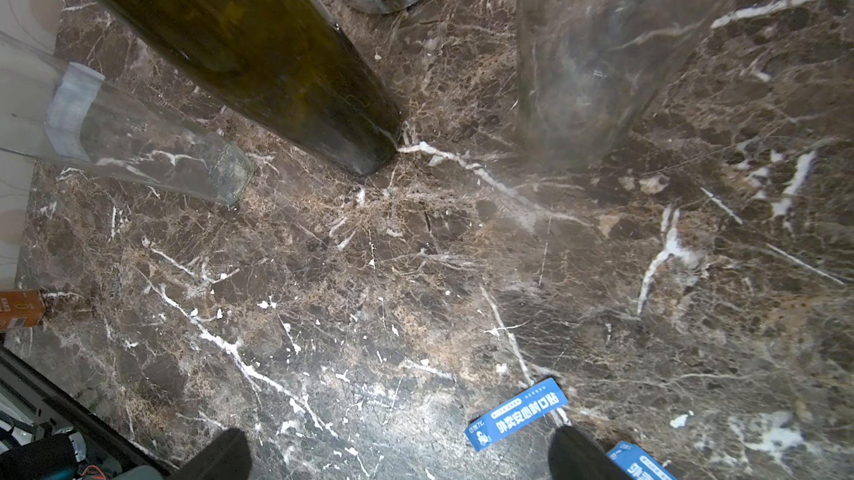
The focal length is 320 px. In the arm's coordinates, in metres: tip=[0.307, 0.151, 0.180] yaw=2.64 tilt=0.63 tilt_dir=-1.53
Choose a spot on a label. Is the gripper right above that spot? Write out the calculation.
Label: pixel (70, 112)
Spot straight below the gripper: (476, 345)
Error right in the picture ≈ -0.252 m
Error up in the picture ≈ 0.154 m
Picture right, in the arm's axes = (cos(yaw), sin(yaw)) = (cos(2.64), sin(2.64)) = (-0.877, 0.481)
Picture up, in the arm's axes = (-sin(yaw), cos(yaw)) = (-0.481, -0.877)
Move = error right × picture right + error up × picture up = -0.252 × (-0.877, 0.481) + 0.154 × (-0.481, -0.877) = (0.147, -0.256) m
Goal = tip + move = (0.307, 0.151) + (0.147, -0.256) = (0.454, -0.105) m
Distance to move = √(0.147² + (-0.256)²) = 0.295 m
Lined up (within 0.02 m)? 0.295 ≥ 0.02, so no
